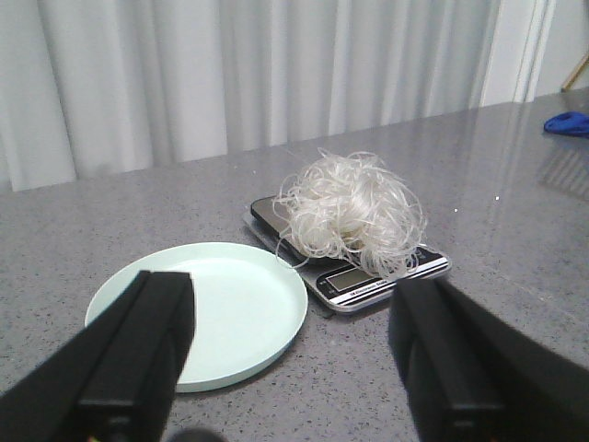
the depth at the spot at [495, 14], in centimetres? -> 102.3 centimetres
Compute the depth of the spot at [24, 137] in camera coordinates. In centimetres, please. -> 61.5 centimetres
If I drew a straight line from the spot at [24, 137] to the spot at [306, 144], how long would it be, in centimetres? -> 46.0 centimetres
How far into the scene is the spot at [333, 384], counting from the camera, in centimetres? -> 33.3 centimetres
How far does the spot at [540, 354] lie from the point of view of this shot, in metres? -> 0.076 metres
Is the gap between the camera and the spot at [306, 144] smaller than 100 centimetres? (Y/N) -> Y
